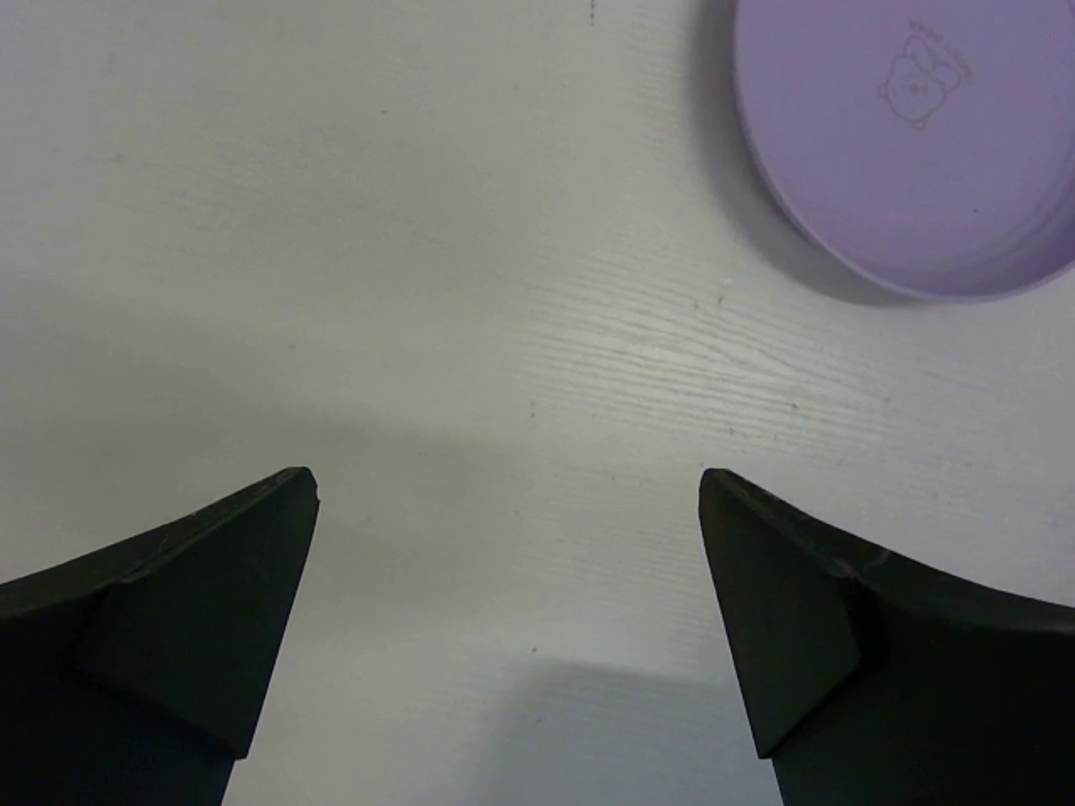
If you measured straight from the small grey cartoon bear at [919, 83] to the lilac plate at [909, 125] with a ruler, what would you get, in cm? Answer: Looks like 1.9 cm.
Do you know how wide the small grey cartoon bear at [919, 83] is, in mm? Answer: Just about 29 mm.
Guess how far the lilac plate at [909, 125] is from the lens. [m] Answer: The lilac plate at [909, 125] sits about 0.286 m away.
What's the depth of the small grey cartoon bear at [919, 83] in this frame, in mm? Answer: Maybe 285 mm.
